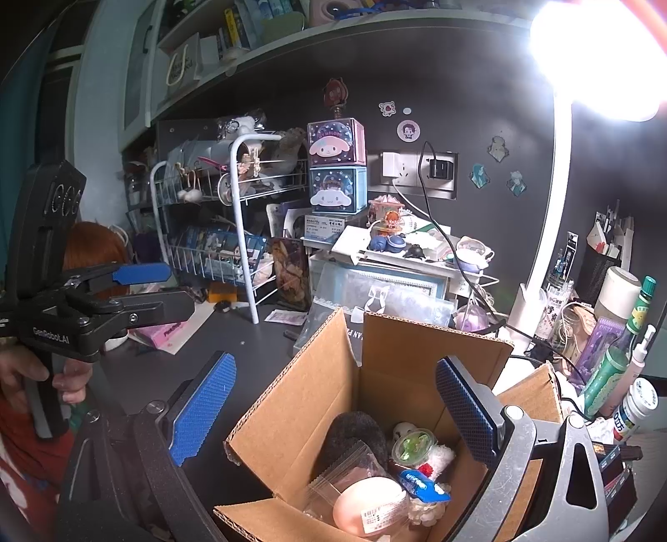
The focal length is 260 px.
open cardboard box pixel - (324, 384)
dark fuzzy ball pixel - (354, 433)
